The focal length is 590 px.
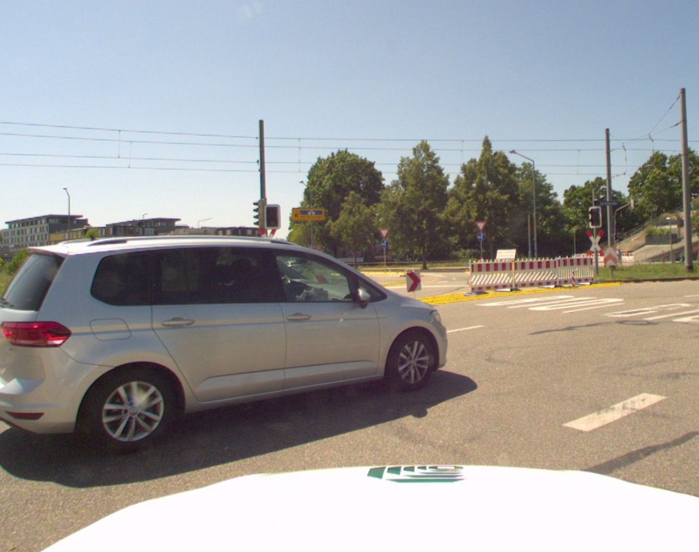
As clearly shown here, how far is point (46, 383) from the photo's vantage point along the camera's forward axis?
4.59m

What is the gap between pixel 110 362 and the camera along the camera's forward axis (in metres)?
4.64

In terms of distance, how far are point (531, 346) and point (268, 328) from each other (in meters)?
4.76

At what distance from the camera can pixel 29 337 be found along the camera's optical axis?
172 inches

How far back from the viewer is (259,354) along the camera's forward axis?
535 centimetres

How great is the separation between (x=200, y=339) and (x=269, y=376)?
2.39 ft

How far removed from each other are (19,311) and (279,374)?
6.80 feet

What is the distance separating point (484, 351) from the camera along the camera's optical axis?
823cm

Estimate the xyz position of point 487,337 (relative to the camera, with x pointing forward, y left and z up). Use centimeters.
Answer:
(965, -232, -99)

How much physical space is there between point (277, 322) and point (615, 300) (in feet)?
41.6

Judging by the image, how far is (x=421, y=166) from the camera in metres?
59.6

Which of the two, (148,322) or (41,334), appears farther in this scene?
(148,322)

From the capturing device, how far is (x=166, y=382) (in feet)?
16.2

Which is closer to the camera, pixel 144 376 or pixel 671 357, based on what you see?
pixel 144 376

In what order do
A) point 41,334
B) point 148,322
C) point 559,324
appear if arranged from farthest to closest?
point 559,324, point 148,322, point 41,334

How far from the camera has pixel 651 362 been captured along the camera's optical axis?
23.4 ft

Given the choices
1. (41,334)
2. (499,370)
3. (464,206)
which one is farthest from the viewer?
(464,206)

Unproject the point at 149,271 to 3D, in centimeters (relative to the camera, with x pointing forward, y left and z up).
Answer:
(492, 157, 5)

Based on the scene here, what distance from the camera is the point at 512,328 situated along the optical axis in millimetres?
10551

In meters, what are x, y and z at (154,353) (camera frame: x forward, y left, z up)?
(4.82, 1.49, -0.58)

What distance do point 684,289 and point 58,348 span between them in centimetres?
1888

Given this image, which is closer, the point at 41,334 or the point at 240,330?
the point at 41,334

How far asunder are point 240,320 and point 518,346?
4.92 meters
